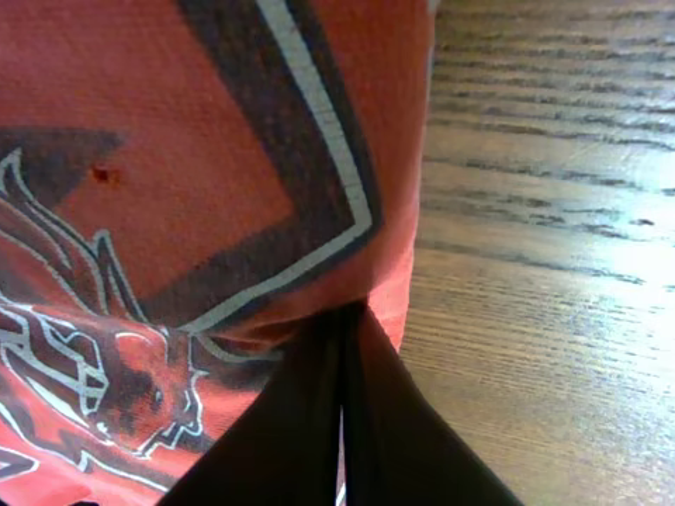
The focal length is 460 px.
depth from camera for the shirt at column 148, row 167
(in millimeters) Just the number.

72

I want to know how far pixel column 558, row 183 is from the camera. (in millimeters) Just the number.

76

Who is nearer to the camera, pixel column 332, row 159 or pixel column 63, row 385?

pixel column 332, row 159

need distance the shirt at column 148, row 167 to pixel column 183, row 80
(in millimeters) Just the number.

17

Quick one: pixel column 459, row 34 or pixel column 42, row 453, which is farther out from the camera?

pixel column 42, row 453

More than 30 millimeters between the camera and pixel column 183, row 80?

Yes

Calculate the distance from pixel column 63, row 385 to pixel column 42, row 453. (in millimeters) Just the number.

46

